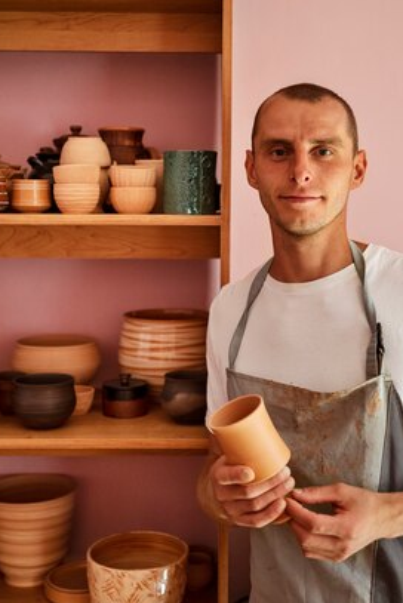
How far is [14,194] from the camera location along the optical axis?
206cm

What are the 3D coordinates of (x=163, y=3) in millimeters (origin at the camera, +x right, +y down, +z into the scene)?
(-105, -822, 2106)

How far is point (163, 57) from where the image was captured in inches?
91.1

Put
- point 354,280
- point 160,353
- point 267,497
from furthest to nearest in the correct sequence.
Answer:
point 160,353, point 354,280, point 267,497

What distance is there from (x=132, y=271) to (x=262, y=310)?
2.50ft

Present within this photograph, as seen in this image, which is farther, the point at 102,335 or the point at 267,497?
the point at 102,335

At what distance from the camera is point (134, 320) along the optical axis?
2.21 metres

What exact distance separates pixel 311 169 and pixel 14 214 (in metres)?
0.84

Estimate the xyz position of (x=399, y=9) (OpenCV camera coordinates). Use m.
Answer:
(0.59, -0.88, 2.26)

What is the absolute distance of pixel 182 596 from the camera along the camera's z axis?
84.7 inches

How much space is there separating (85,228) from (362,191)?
842 millimetres

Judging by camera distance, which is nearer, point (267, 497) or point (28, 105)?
point (267, 497)

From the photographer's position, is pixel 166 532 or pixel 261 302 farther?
pixel 166 532

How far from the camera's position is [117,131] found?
2106 millimetres

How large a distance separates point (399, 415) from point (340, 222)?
419mm

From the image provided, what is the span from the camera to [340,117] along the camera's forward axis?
160 cm

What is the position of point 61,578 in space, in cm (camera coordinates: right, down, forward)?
(-40, 80, 236)

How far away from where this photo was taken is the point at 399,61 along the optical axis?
2281 millimetres

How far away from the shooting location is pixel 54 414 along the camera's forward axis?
205 cm

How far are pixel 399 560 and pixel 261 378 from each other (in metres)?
0.44

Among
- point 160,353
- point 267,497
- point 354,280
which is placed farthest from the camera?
point 160,353

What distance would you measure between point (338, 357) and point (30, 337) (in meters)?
1.14

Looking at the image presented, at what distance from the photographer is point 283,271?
67.3 inches
